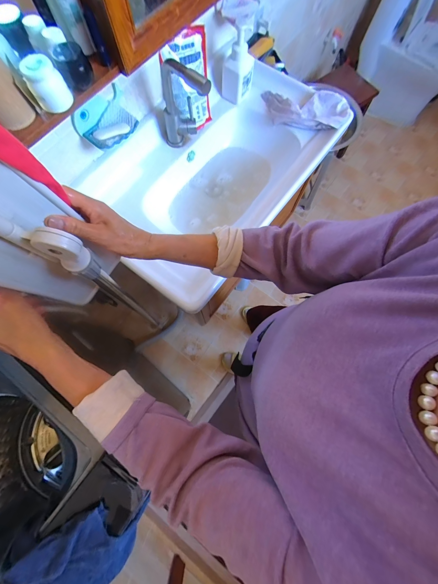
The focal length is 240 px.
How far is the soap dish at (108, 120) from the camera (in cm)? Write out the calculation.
Endpoints: (74, 128), (121, 93)
Actual span ≈ 14.3 cm
Apparent span = √((121 - 74)² + (128 - 93)²) = 59 px
Depth = focal length × actual span / apparent span = 240 × 14.3 / 59 = 58.2 cm
